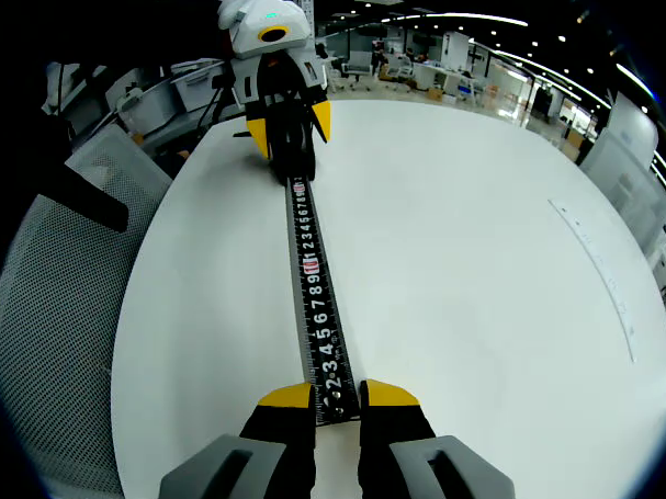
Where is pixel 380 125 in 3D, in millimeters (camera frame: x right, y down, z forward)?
(81, -221, 364)

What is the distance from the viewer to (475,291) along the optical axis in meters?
0.16

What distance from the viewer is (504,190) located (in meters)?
0.25

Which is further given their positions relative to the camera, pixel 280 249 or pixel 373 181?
pixel 373 181

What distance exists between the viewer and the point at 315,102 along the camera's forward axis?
8.75 inches

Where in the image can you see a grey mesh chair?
(64, 285)

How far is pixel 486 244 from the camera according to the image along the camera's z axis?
0.614 ft

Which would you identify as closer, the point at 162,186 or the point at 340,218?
the point at 340,218

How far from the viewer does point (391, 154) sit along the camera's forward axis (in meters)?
0.29

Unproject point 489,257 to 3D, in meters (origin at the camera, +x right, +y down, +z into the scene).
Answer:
(0.142, 0.004, 0.177)

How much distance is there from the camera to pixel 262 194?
9.39 inches

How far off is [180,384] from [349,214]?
19.8cm

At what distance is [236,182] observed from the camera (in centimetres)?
26.0

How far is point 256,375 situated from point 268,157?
224mm

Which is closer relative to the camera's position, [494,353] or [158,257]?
[494,353]

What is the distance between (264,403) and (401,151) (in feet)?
1.05

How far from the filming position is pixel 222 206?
0.23m

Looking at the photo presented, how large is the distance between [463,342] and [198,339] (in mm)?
188

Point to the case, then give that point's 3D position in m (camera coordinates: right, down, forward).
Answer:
(285,137), at (-0.051, -0.121, 0.227)
